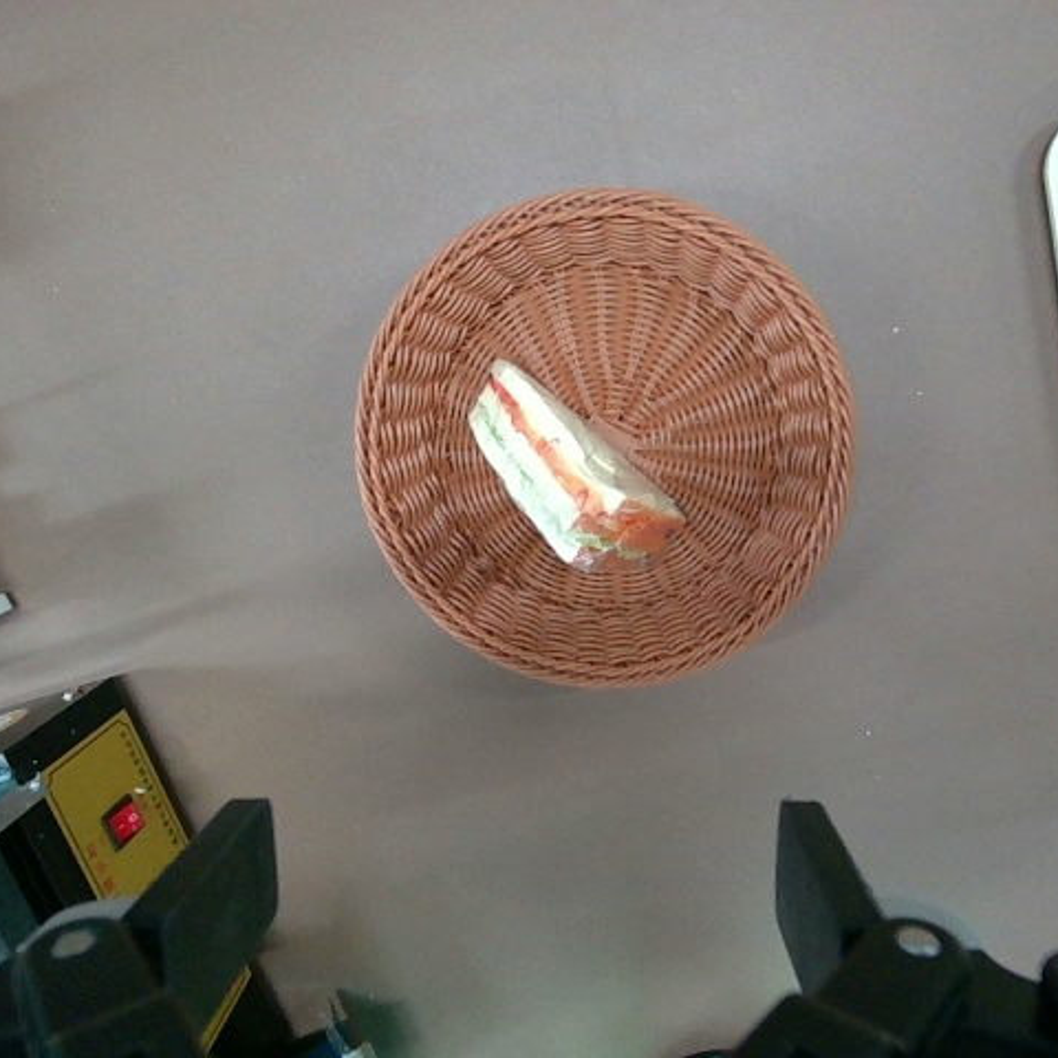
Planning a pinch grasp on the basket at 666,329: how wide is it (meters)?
~0.290 meters.
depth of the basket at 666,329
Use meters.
~0.527 meters.
